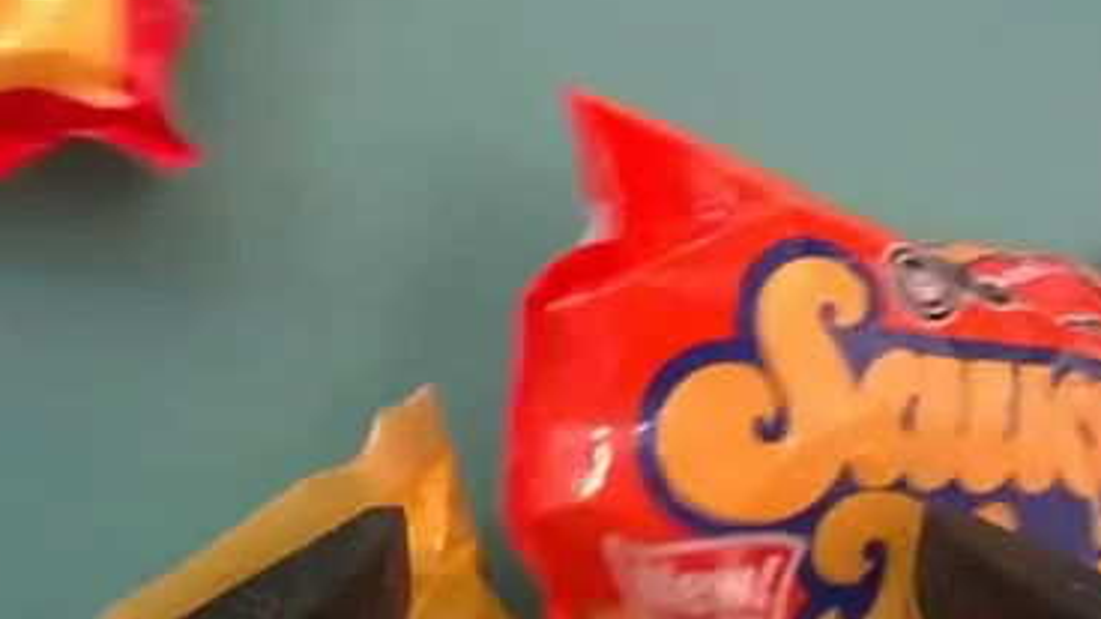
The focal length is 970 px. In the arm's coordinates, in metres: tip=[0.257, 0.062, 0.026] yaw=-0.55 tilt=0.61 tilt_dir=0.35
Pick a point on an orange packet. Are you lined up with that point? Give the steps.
Orange packet: pixel (902, 584)
Spot straight below the gripper: (668, 549)
Offset right in the picture ≈ 0.024 m
Offset up in the picture ≈ -0.004 m
Picture right, in the arm's axes = (cos(yaw), sin(yaw)) = (cos(-0.55), sin(-0.55)) = (0.853, -0.523)
Picture up, in the arm's axes = (-sin(yaw), cos(yaw)) = (0.523, 0.853)
Move = offset right × picture right + offset up × picture up = 0.024 × (0.853, -0.523) + (-0.004) × (0.523, 0.853) = (0.018, -0.016) m
New position = tip + move = (0.257, 0.062) + (0.018, -0.016) = (0.275, 0.046) m
Length of the move = √(0.018² + (-0.016)²) = 0.024 m
Lined up (within 0.02 m)? 0.024 ≥ 0.02, so no
